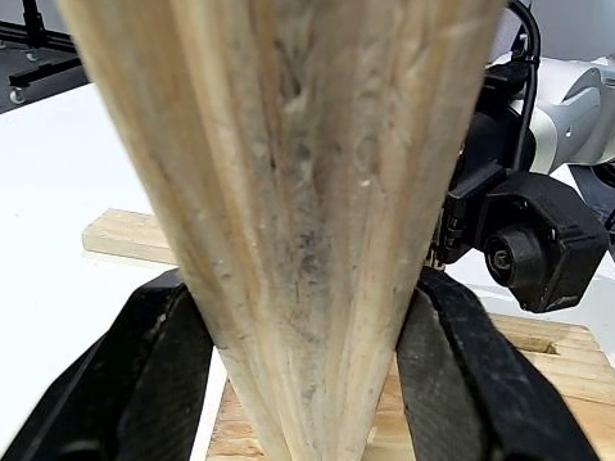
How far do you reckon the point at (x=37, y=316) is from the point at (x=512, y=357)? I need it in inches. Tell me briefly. The Euclidean distance from the point at (x=37, y=316) to the point at (x=512, y=357) measures 11.0 inches.
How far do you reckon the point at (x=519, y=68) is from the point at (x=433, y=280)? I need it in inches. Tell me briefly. The Euclidean distance from the point at (x=519, y=68) to the point at (x=433, y=280) measures 7.0 inches.
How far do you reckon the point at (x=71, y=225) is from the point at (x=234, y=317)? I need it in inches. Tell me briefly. The Euclidean distance from the point at (x=71, y=225) to the point at (x=234, y=317) measures 11.8 inches.
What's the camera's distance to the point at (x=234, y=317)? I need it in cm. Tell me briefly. Along the camera's viewing axis, the point at (x=234, y=317) is 7.5 centimetres out.
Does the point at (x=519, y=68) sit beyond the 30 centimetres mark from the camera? no
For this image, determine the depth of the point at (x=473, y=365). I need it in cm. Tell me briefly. The point at (x=473, y=365) has a depth from the camera of 5.8 centimetres.
